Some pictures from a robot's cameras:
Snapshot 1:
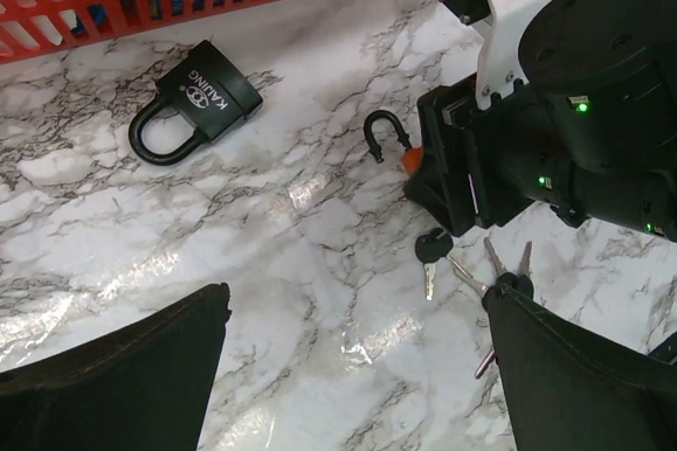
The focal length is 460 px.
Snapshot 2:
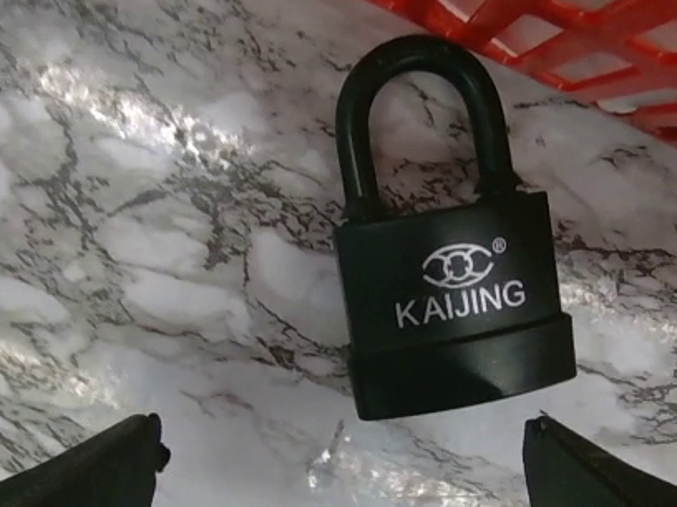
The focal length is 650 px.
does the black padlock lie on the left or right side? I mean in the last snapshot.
right
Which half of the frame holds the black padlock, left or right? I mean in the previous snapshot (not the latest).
left
